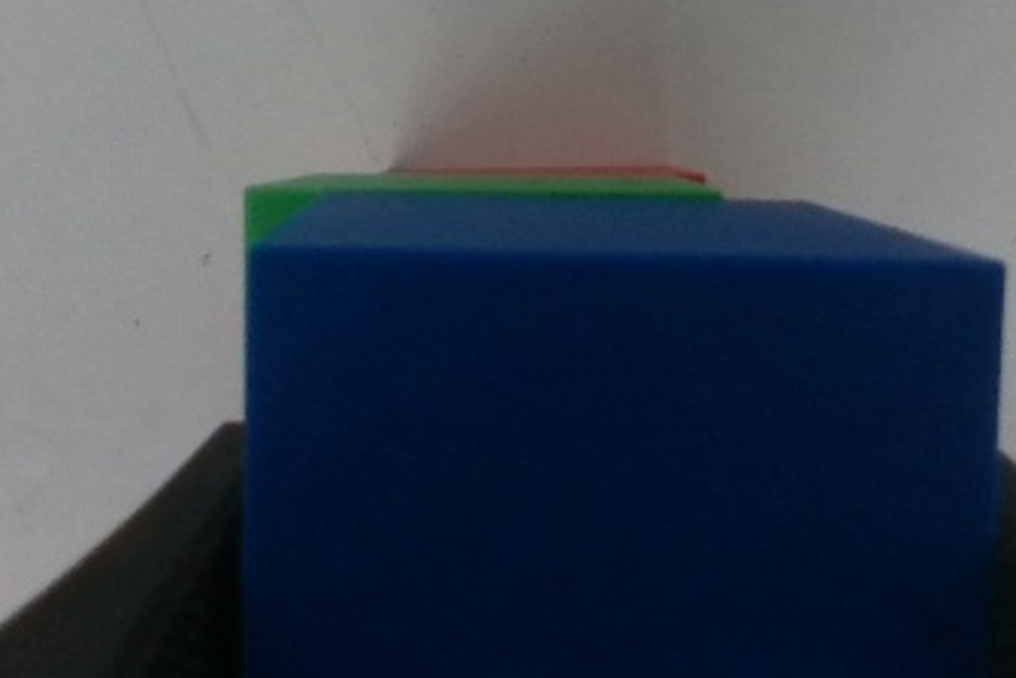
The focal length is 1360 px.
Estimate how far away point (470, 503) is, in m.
0.099
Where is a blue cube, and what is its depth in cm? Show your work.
Location: (630, 452)
Opposite edges: (246, 444), (996, 444)
Size in the image = 996 - 246 = 750 px
True size ≈ 5.4 cm
Distance = focal length * true size / size in the image = 1360 * 5.4 / 750 = 9.8 cm
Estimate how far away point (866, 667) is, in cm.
10.0
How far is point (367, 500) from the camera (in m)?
0.098
